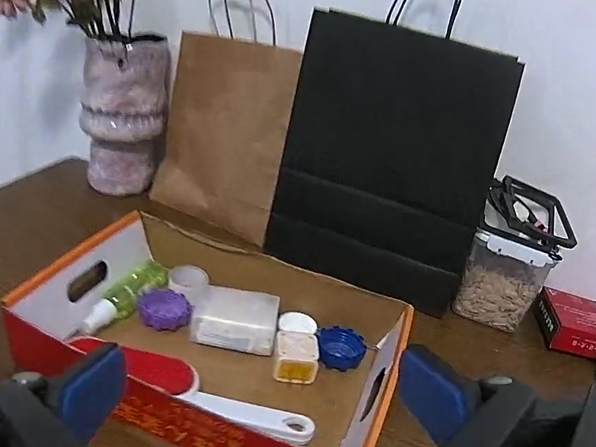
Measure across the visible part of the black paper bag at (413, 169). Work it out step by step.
True size: about 24.7 cm
Edges: (286, 136), (487, 189)
Apparent size = sqrt((487 - 286)^2 + (189 - 136)^2) = 208 px
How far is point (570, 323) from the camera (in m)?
0.569
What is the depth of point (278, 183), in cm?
65.1
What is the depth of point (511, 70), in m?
0.484
